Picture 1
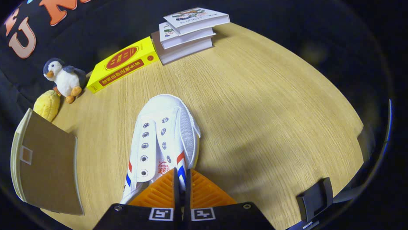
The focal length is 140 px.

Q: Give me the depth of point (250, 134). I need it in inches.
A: 8.5
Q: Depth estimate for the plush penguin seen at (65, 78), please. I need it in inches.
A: 13.1
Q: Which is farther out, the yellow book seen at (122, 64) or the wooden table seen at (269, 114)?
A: yellow book
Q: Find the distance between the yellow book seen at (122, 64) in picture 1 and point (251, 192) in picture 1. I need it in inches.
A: 18.5
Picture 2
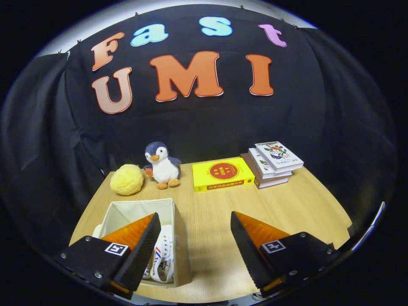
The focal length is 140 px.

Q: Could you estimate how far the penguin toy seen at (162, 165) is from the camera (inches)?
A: 22.6
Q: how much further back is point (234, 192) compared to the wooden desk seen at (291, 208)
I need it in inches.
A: 5.2
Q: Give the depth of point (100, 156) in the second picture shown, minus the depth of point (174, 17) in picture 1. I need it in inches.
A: 17.5
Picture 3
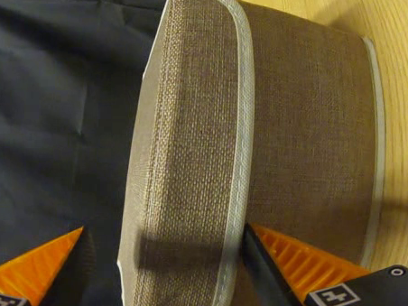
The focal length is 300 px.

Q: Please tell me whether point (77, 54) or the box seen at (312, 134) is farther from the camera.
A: point (77, 54)
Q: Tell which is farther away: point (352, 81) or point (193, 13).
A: point (352, 81)
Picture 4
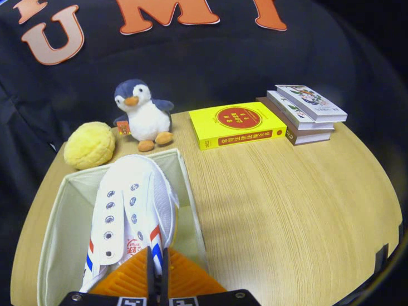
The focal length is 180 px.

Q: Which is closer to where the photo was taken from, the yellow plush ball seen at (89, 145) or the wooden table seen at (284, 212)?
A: wooden table
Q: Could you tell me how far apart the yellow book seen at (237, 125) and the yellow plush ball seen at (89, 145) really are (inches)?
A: 16.2
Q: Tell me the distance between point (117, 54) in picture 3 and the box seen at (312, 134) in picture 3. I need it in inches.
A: 38.1
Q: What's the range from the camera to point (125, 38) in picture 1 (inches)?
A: 20.2
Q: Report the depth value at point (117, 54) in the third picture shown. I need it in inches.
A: 38.5
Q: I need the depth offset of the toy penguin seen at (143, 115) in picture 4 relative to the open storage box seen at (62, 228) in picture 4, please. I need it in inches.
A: 11.7
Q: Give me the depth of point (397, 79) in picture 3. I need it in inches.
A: 7.3
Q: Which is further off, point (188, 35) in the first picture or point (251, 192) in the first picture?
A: point (188, 35) in the first picture
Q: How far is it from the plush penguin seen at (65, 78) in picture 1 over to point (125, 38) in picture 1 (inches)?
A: 13.7
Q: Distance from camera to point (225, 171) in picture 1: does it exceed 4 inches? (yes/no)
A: yes
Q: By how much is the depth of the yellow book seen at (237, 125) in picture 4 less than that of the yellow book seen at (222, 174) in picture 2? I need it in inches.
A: 3.5
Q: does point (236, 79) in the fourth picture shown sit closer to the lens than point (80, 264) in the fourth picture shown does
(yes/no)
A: no
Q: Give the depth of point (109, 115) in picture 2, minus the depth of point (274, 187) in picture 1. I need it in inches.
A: 21.1
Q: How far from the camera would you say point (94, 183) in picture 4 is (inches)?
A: 9.3
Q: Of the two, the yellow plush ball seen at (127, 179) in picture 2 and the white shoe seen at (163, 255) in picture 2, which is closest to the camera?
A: white shoe
